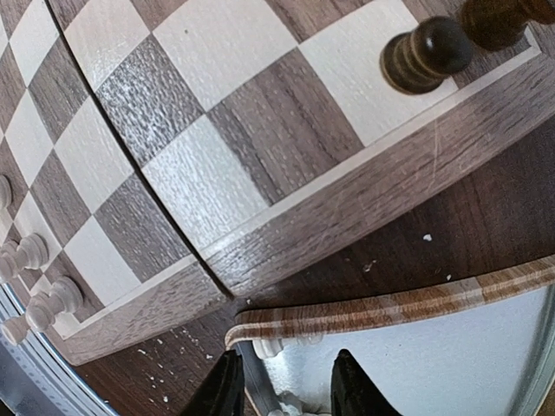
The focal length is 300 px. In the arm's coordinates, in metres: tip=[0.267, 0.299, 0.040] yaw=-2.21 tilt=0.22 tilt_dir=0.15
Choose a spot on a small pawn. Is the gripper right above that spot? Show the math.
Small pawn: at (31, 251)
Going straight down, the gripper lands at: (291, 339)
Offset right in the image ~ -0.110 m
Offset up in the image ~ 0.035 m
Image right, in the arm's axes = (cos(yaw), sin(yaw)) = (cos(-2.21), sin(-2.21)) = (-0.597, -0.803)
Image up, in the arm's axes = (-sin(yaw), cos(yaw)) = (0.803, -0.597)
Move = offset right * image right + offset up * image up = -0.110 * (-0.597, -0.803) + 0.035 * (0.803, -0.597) = (0.094, 0.067) m
New position = tip + move = (0.267, 0.299) + (0.094, 0.067) = (0.361, 0.366) m
Length of the move = sqrt(0.094**2 + 0.067**2) = 0.115 m
Lined up (within 0.02 m)? 0.115 >= 0.02, so no
